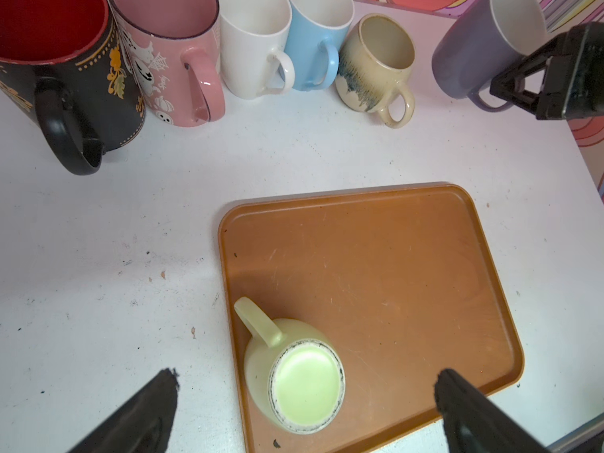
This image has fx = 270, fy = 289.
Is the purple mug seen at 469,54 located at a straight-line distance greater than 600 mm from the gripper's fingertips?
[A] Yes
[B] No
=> B
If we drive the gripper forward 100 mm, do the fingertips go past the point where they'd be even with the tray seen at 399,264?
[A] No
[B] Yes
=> A
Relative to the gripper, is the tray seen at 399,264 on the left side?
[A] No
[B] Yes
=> A
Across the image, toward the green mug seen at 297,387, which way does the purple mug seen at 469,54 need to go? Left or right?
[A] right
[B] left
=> B
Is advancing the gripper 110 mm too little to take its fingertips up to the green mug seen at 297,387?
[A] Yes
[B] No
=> B
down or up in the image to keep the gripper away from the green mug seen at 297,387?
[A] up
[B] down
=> A
